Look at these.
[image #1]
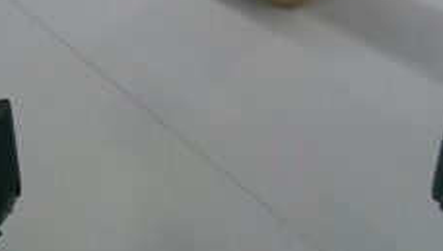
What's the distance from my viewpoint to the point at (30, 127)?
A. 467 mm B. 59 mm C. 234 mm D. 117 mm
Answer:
C.
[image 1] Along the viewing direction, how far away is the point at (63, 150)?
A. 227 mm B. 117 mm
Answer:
A.
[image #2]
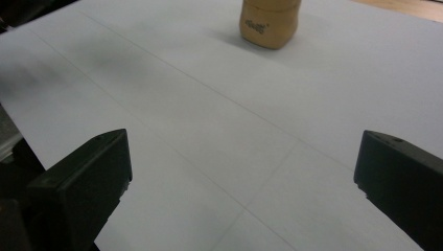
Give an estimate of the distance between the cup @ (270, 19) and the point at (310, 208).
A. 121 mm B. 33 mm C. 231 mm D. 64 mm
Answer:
C.
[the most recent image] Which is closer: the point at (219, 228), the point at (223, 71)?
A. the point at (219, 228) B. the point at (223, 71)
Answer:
A.
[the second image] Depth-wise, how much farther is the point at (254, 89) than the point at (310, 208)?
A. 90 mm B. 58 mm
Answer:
A.
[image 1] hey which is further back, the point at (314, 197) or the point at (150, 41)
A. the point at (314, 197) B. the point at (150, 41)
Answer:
B.
